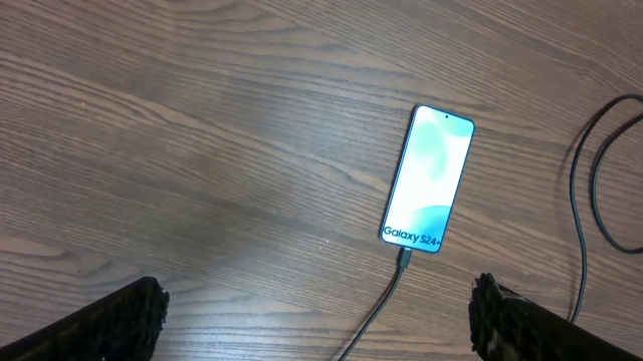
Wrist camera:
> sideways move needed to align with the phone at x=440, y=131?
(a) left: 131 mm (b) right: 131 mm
b
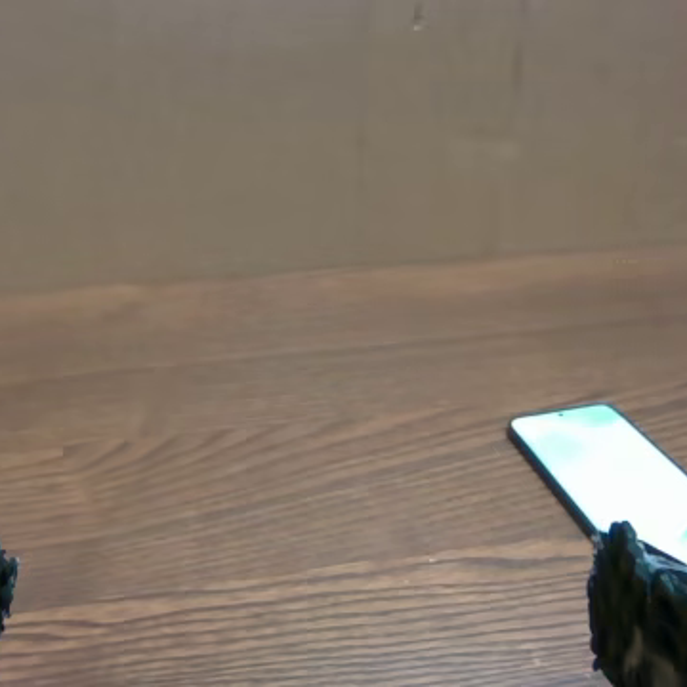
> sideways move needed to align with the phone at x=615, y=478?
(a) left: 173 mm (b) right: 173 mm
b
